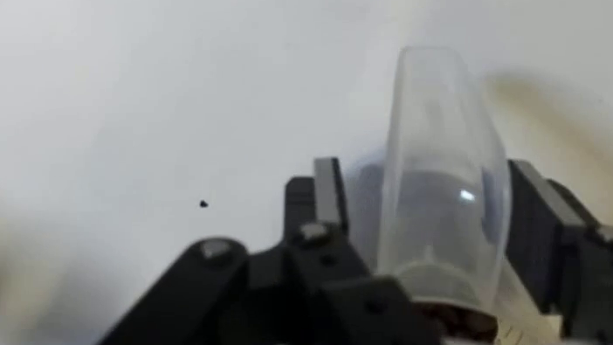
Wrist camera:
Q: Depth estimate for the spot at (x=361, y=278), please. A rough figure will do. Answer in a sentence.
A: Seen from the camera, the spot at (x=361, y=278) lies at a depth of 0.11 m.
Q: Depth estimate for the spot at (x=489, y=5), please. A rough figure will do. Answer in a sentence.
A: Seen from the camera, the spot at (x=489, y=5) lies at a depth of 0.21 m.
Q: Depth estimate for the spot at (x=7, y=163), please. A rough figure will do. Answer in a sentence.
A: Seen from the camera, the spot at (x=7, y=163) lies at a depth of 0.25 m.
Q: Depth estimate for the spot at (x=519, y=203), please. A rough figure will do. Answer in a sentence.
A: Seen from the camera, the spot at (x=519, y=203) lies at a depth of 0.15 m.
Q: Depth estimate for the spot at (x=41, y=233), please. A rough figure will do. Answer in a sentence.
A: Seen from the camera, the spot at (x=41, y=233) lies at a depth of 0.27 m.
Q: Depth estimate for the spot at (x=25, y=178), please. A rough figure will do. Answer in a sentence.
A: Seen from the camera, the spot at (x=25, y=178) lies at a depth of 0.26 m.
